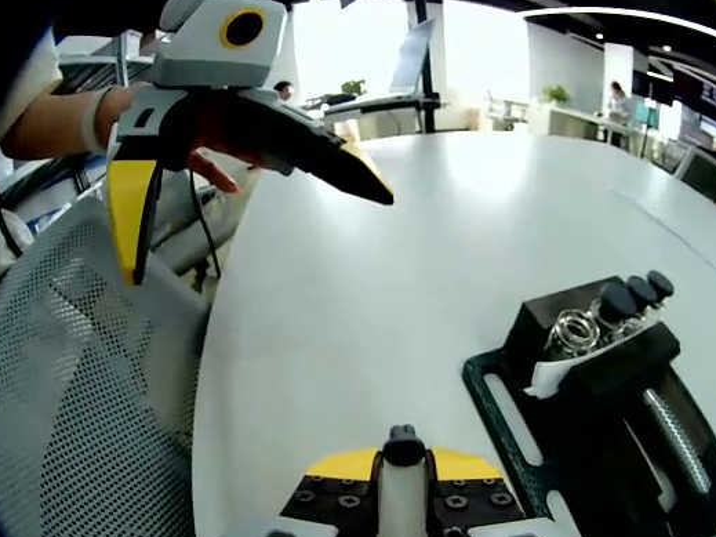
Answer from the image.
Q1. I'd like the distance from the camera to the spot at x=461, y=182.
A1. around 37.4 centimeters

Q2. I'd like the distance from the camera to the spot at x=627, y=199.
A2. around 32.1 centimeters

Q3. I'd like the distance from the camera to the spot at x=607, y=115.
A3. around 272.2 centimeters

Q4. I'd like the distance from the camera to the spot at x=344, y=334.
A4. around 18.2 centimeters

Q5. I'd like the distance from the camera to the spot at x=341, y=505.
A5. around 5.8 centimeters

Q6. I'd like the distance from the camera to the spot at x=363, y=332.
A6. around 18.2 centimeters

